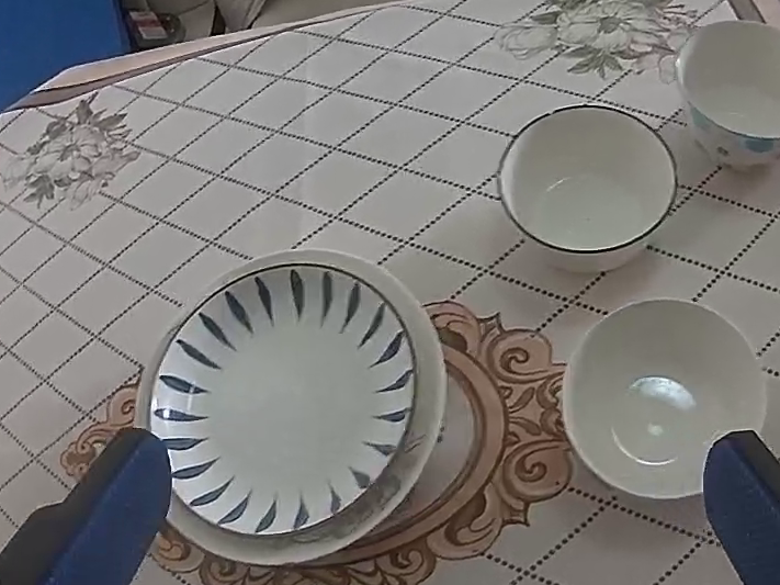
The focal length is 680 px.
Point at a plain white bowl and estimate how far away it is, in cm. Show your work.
Pixel: (589, 180)
Edge pixels: (530, 124), (645, 239)
Size in the image = √((645 − 530)² + (239 − 124)²) = 163 px
Actual size ≈ 11.0 cm
Distance = focal length × actual size ÷ size in the image = 680 × 11.0 ÷ 163 = 45.9 cm
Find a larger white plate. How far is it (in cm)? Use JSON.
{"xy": [382, 497], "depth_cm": 35.0}
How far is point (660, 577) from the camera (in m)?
0.339
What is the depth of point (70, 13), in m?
1.016
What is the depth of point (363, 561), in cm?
37.7
